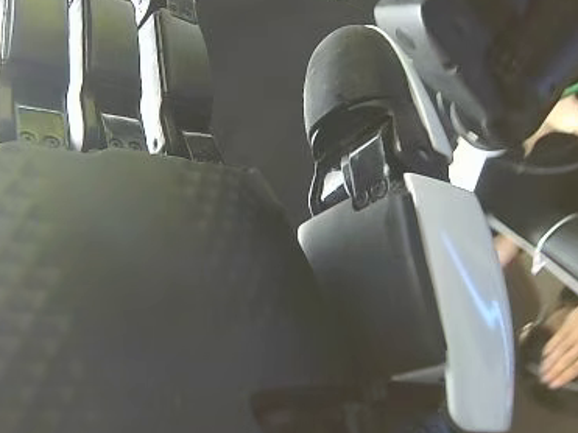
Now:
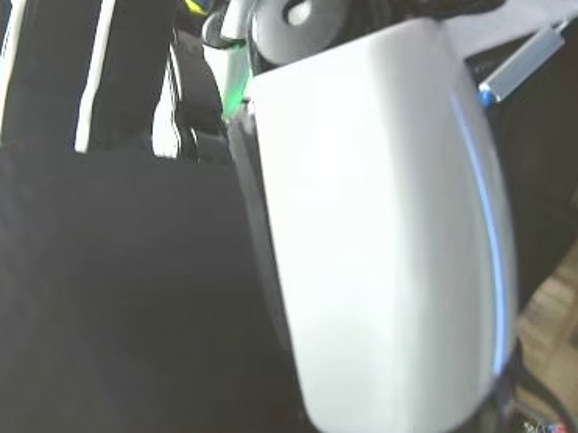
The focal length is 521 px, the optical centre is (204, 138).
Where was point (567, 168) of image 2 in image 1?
out of view
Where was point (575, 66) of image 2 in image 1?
out of view
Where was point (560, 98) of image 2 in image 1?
out of view
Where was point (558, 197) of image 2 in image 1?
out of view
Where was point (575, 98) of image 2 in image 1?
out of view
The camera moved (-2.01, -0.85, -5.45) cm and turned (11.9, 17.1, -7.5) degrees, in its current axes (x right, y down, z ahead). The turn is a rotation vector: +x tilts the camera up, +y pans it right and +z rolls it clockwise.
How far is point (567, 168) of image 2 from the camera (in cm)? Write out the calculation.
In image 1: out of view, so can't triangulate
Estimated depth ≈ 166.9 cm
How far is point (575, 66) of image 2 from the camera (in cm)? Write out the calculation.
In image 1: out of view, so can't triangulate
Estimated depth ≈ 158.5 cm
